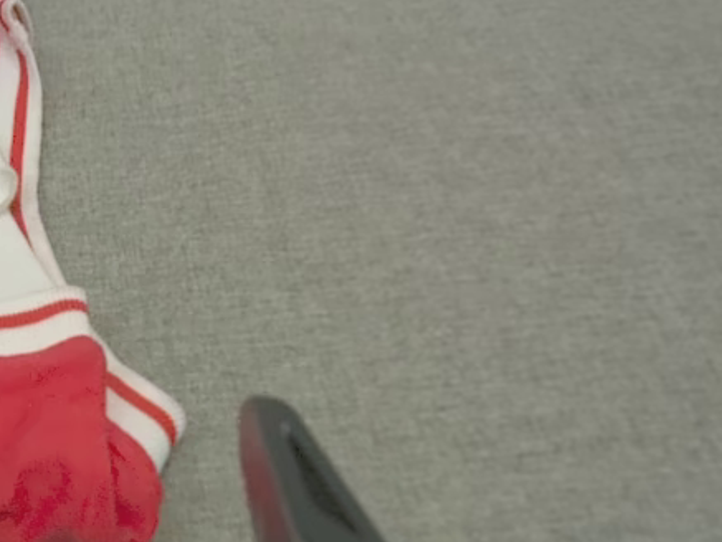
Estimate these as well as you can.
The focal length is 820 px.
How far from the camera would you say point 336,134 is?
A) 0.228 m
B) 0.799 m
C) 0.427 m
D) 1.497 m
A)
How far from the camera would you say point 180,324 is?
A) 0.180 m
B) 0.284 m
A)
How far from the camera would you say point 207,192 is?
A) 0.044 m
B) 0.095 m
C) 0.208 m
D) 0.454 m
C)
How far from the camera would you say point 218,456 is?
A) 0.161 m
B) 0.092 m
A)
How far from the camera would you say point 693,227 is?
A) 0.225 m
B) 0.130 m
A)
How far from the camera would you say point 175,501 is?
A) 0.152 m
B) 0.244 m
A)
